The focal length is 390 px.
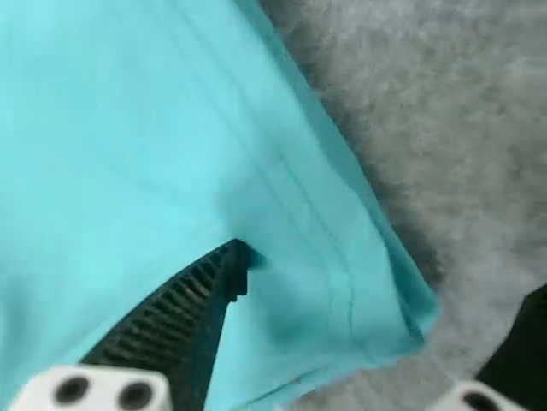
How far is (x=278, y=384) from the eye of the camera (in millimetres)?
145

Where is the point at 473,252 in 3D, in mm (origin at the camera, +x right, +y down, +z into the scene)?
(65, 16, 124)

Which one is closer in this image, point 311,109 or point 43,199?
point 311,109

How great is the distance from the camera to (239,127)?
0.119 m

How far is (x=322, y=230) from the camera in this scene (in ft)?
0.405

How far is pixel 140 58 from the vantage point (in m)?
0.119

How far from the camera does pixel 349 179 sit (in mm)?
116

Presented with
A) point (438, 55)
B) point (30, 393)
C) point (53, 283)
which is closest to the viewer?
point (30, 393)

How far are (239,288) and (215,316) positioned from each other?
0.023m

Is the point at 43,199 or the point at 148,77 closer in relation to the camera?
the point at 148,77

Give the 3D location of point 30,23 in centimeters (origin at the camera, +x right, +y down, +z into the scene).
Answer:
(-7.4, -5.5, 12.1)

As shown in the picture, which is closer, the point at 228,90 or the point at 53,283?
the point at 228,90

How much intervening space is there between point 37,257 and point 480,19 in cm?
17.0

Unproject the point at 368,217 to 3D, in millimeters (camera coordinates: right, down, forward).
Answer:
(30, 5, 117)

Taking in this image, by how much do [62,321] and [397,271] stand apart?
0.438ft

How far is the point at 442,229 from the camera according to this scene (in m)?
0.124

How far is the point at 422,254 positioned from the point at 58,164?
128 millimetres

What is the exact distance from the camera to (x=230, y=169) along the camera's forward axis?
0.124 metres

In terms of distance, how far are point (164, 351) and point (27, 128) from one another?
0.097m

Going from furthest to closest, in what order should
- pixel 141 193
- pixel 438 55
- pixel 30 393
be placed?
pixel 141 193 → pixel 438 55 → pixel 30 393

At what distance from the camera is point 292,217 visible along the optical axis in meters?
0.125

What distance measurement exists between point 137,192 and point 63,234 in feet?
0.122

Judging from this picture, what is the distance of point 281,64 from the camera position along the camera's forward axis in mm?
111
